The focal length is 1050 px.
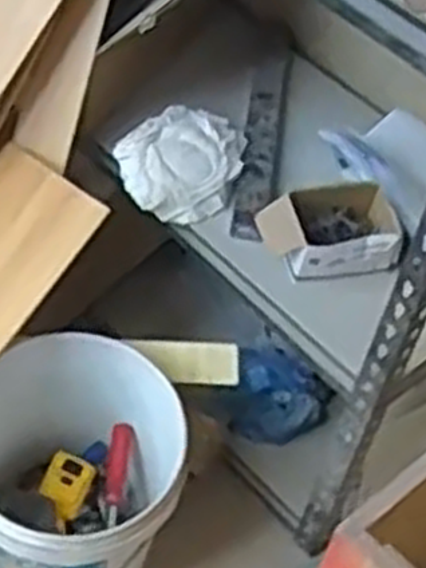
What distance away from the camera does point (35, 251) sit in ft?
4.462

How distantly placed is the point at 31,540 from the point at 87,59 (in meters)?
0.626

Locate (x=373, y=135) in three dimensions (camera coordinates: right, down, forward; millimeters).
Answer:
(237, -221, 1585)

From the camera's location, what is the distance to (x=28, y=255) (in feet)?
4.468

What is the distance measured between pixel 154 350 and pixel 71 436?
0.187 meters

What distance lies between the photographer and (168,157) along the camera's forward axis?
143.3 cm

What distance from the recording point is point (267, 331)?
172.3 cm

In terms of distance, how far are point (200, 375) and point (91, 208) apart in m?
0.280

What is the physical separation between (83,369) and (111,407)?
0.075 m

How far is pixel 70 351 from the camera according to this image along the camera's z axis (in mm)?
1453

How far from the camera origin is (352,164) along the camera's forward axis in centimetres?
149.9

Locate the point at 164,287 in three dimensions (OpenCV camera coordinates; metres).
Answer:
(-0.083, 0.005, 1.780)

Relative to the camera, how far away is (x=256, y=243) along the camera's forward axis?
1433mm

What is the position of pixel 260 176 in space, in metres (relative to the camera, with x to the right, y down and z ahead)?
(0.066, -0.152, 1.489)

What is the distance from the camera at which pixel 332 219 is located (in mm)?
1414

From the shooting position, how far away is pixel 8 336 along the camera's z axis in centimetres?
134.5

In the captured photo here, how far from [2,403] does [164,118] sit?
0.462 meters
